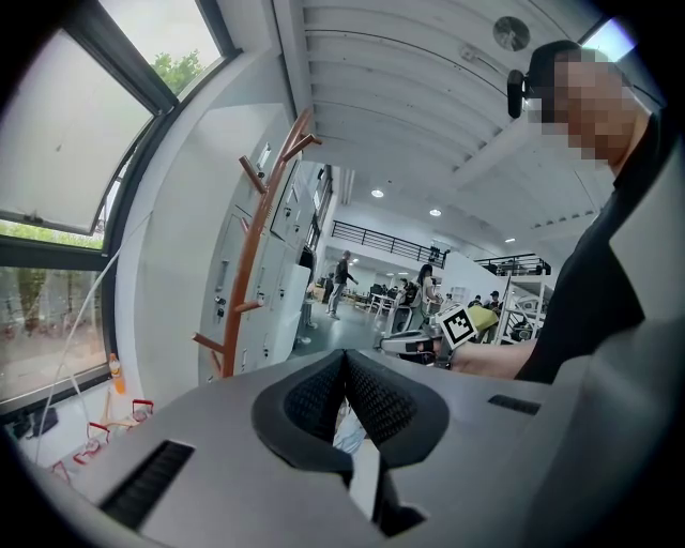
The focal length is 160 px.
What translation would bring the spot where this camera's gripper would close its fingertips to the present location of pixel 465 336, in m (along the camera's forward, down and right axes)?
(0.153, 0.073, 0.230)

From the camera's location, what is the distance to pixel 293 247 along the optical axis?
1212mm

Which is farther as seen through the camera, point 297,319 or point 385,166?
point 385,166

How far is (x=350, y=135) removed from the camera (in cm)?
165.8

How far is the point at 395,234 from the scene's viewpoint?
4734 mm

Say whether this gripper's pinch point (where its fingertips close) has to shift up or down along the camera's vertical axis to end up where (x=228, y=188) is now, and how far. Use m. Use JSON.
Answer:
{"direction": "up", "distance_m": 0.321}

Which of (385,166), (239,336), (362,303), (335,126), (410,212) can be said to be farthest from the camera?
(362,303)

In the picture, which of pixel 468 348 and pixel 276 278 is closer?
pixel 468 348

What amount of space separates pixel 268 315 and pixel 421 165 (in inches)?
96.65

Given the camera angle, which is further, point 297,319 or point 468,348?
point 297,319

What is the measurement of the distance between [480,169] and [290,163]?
196.3cm

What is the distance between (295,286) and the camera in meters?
1.520

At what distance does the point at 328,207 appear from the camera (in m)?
4.433

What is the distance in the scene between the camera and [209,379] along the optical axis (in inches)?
17.66

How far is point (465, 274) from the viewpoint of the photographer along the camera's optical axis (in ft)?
17.305

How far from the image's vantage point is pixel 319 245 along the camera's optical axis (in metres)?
4.386

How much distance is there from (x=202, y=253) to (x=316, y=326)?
2.806 metres

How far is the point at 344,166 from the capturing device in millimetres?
1896

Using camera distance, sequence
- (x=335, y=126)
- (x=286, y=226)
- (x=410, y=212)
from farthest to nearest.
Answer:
(x=410, y=212) > (x=335, y=126) > (x=286, y=226)

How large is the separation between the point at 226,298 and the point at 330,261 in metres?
4.142

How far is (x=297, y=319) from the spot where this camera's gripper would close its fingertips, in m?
1.724

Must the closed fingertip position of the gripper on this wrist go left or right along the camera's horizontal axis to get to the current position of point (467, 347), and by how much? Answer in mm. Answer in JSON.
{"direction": "right", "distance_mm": 240}

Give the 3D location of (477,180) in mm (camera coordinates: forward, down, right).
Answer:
(1647, -1257, 1817)

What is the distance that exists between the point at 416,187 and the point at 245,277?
7.800 ft

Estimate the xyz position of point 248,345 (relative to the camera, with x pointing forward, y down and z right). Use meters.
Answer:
(0.786, 0.407, -0.533)

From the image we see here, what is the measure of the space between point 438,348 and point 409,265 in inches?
194.43

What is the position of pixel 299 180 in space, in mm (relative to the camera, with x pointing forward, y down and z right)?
(879, -557, -270)
